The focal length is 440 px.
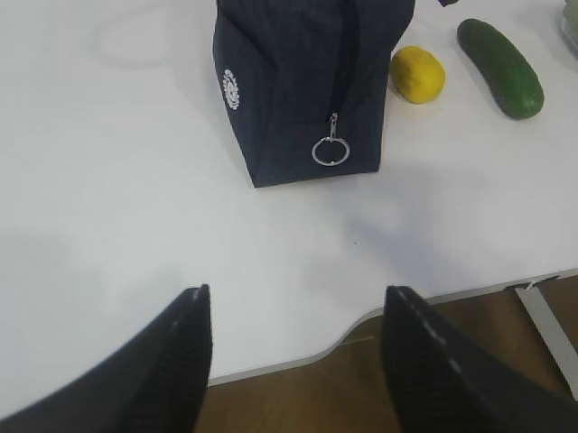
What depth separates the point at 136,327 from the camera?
0.299m

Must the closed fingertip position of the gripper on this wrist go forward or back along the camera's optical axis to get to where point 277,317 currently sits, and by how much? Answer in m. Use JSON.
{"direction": "forward", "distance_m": 0.188}

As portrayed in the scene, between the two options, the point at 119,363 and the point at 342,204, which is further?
the point at 342,204

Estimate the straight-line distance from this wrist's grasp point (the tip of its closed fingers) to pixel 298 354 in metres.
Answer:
0.185

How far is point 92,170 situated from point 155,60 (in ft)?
0.517

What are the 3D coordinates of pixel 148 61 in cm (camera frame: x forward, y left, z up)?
(47.2, 14.8, 14.8)

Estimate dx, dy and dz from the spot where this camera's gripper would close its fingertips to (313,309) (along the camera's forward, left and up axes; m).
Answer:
(0.193, -0.015, -0.041)

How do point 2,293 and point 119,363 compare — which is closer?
point 119,363

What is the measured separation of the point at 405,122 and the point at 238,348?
10.58 inches

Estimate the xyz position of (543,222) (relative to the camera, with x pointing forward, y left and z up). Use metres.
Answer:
(0.372, -0.211, -0.017)

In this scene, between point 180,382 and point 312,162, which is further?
point 312,162

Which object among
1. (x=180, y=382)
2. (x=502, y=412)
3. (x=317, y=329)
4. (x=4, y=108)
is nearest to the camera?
(x=502, y=412)

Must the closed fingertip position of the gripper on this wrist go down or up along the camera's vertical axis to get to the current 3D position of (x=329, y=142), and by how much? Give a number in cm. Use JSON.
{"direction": "up", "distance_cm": 7.9}

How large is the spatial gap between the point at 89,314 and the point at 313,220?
0.176 metres

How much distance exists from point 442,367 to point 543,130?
0.422m

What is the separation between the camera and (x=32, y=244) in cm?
33.3

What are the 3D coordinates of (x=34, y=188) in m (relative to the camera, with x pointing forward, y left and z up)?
(0.364, 0.207, 0.010)

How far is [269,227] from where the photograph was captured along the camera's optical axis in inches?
13.89

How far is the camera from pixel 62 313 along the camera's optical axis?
0.302 meters

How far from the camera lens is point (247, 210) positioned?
36.2 cm

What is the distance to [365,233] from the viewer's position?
13.97 inches

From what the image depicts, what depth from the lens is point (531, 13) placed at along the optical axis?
57.3 centimetres

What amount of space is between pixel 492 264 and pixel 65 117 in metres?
0.391

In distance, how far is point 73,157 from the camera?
387mm

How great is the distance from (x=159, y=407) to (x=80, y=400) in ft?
0.078

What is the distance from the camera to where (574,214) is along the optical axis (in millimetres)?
378

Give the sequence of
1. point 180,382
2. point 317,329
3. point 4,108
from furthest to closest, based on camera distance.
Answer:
point 4,108 > point 317,329 > point 180,382
